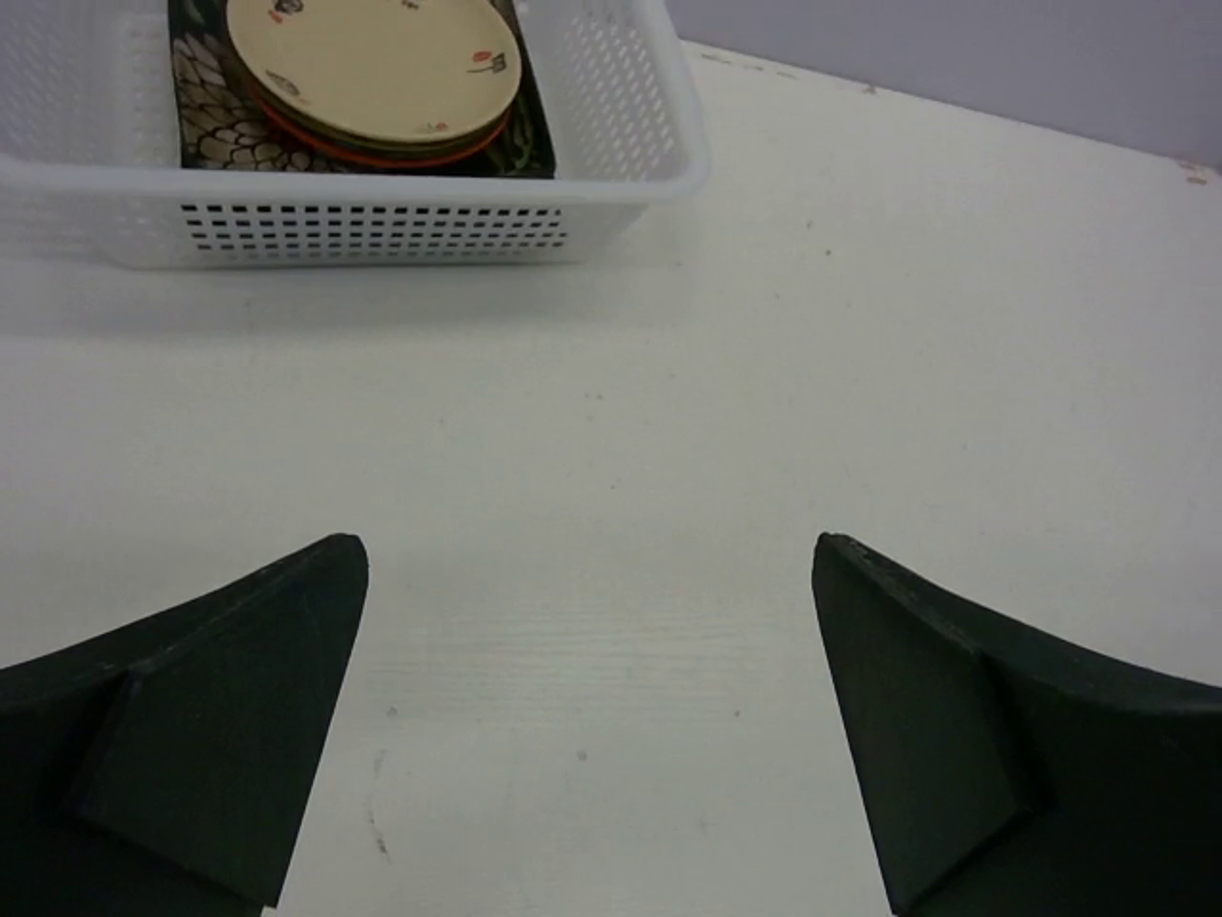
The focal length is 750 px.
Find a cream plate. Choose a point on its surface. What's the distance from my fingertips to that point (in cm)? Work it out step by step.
Where the fingertips would meet: pixel (586, 551), depth ≈ 14.9 cm
Cream plate: pixel (401, 71), depth ≈ 40.1 cm
Ahead = object depth - fingertip depth = 40.1 - 14.9 = 25.2 cm
Right of the fingertips ≈ -11.0 cm
Down from the fingertips ≈ -23.2 cm
Straight-line distance = √(ahead² + right² + down²) = √(25.2² + (-11.0)² + (-23.2)²) = 36.0 cm
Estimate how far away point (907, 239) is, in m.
0.58
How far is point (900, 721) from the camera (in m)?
0.11
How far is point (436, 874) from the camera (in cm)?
31.9
